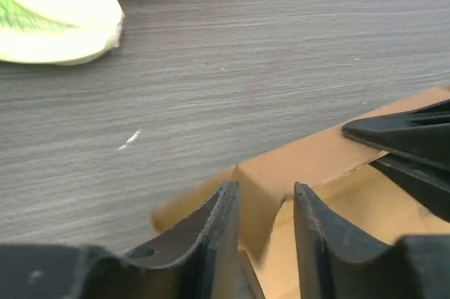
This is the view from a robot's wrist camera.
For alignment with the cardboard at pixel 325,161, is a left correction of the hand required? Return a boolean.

false

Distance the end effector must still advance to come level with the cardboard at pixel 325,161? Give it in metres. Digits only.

0.031

